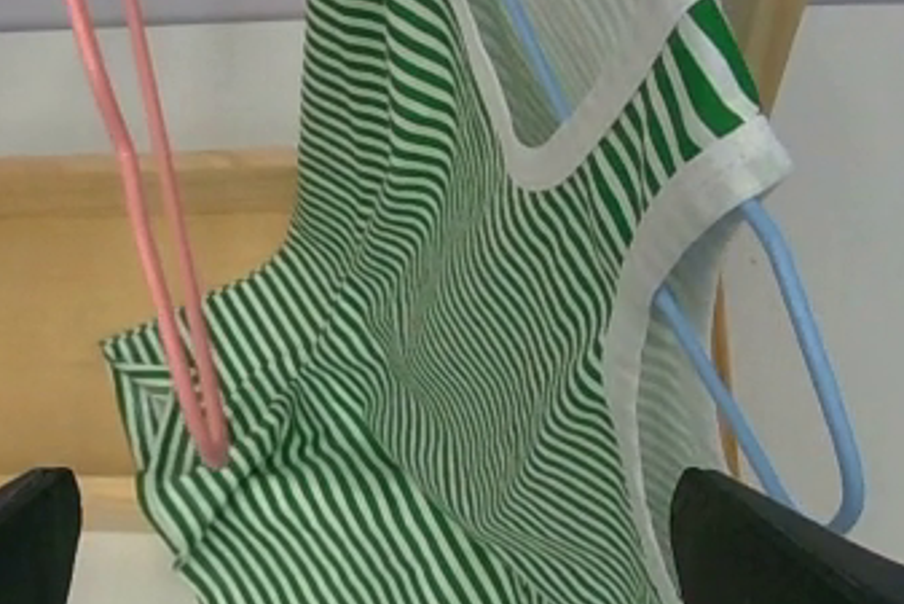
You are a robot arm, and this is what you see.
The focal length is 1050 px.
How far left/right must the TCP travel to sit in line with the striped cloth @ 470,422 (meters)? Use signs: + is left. -0.039
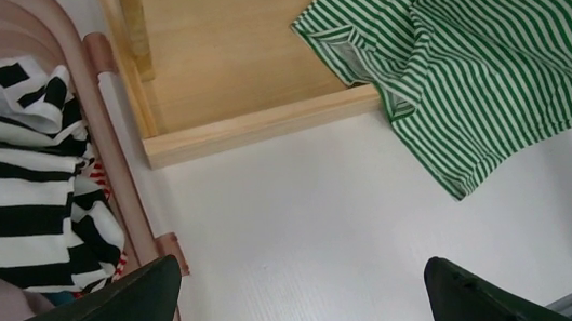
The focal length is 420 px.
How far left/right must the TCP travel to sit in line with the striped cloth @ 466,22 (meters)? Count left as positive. -0.164
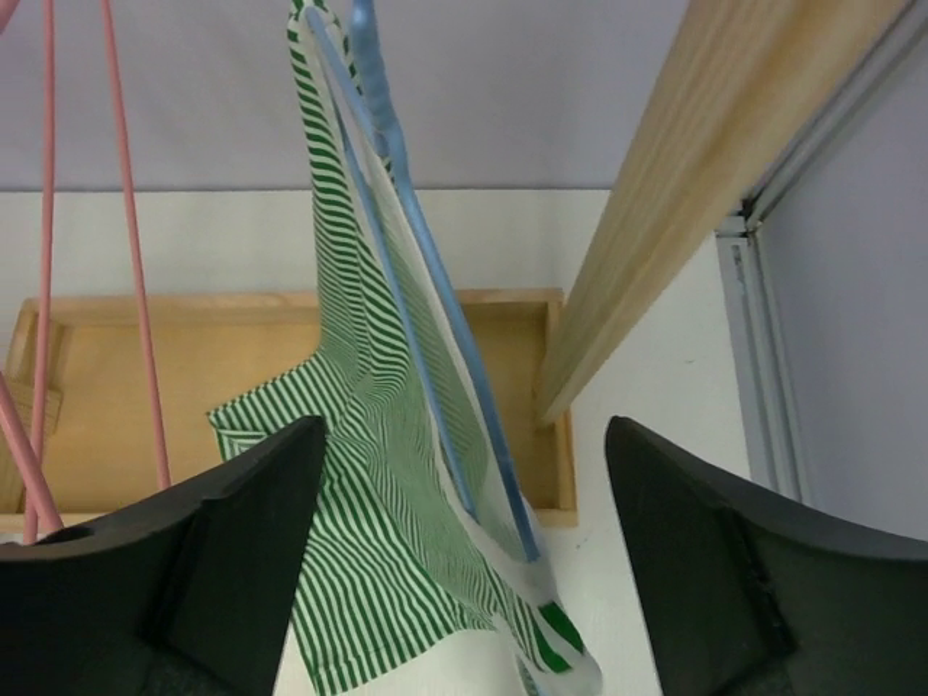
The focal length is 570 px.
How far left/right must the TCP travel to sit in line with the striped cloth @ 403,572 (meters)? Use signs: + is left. 0.057
